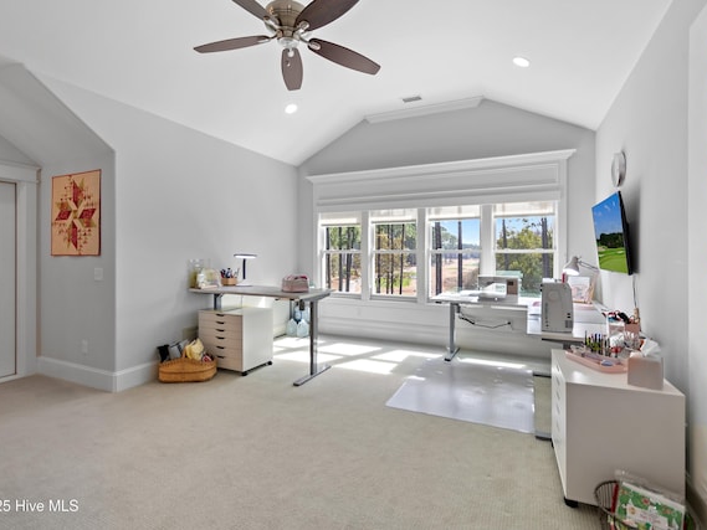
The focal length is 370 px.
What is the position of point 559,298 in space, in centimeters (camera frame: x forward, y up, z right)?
(246, -23, 141)

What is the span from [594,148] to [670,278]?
2676mm

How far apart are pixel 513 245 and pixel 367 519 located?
3790 mm

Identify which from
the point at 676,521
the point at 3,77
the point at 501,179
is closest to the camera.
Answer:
the point at 676,521

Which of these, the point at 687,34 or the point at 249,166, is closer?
the point at 687,34

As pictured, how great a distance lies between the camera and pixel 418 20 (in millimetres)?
2979

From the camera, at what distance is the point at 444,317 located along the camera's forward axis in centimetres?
491

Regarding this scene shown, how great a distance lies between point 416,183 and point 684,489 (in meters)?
4.11

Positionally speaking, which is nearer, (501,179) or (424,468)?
(424,468)

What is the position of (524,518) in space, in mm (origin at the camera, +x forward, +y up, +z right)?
(1731, -1210, 821)

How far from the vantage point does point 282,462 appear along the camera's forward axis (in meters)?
2.23

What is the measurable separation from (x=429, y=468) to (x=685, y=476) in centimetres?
121

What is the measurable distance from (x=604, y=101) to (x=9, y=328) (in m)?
6.18

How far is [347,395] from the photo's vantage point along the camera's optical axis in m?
3.27

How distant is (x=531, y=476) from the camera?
2.06 m

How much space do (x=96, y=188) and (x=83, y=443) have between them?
7.36 feet

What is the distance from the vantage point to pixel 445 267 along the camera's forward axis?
508 centimetres

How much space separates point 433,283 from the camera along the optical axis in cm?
517

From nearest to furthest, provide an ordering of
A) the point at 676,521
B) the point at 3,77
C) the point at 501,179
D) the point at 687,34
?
the point at 676,521 → the point at 687,34 → the point at 3,77 → the point at 501,179

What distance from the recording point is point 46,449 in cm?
240

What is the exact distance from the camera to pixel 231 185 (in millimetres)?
4671

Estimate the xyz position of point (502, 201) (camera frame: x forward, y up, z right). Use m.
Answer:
(4.53, 0.79, 1.87)
